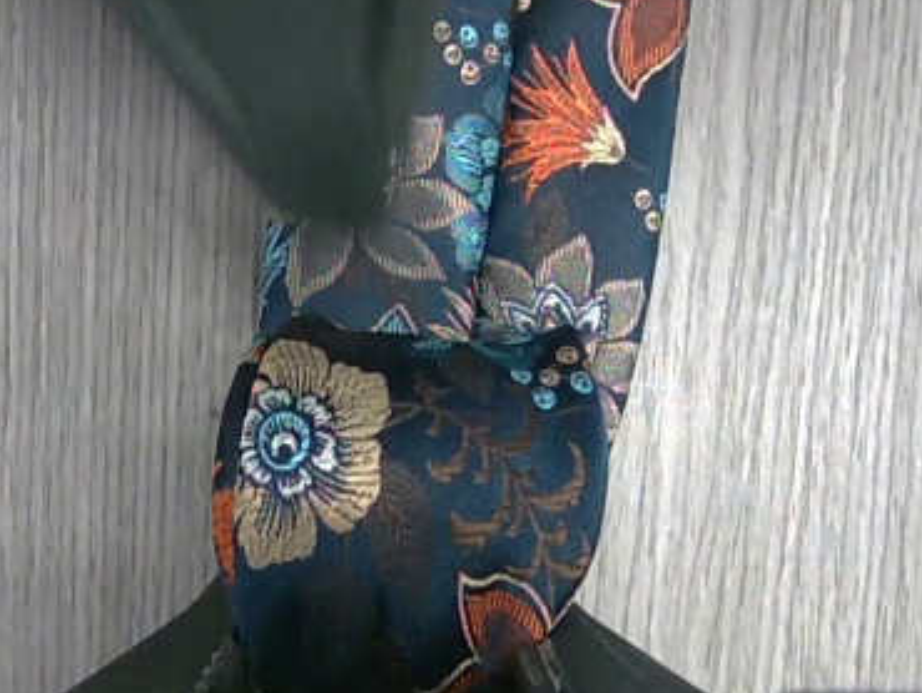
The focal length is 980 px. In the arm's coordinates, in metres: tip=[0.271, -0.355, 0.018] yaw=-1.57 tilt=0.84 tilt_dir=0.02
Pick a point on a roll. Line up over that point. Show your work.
Roll: at (399, 552)
Where the gripper would land: (391, 551)
Gap right in the picture ≈ 0.002 m
Gap up in the picture ≈ 0.009 m
Picture right, in the arm's axes = (cos(yaw), sin(yaw)) = (cos(-1.57), sin(-1.57)) = (0.001, -1.000)
Picture up, in the arm's axes = (-sin(yaw), cos(yaw)) = (1.000, 0.001)
Move = gap right × picture right + gap up × picture up = 0.002 × (0.001, -1.000) + 0.009 × (1.000, 0.001) = (0.009, -0.002) m
New position = tip + move = (0.271, -0.355) + (0.009, -0.002) = (0.280, -0.357) m
Distance to move = √(0.009² + (-0.002)²) = 0.009 m
Lined up to begin with (within 0.02 m)? 0.009 < 0.02, so yes
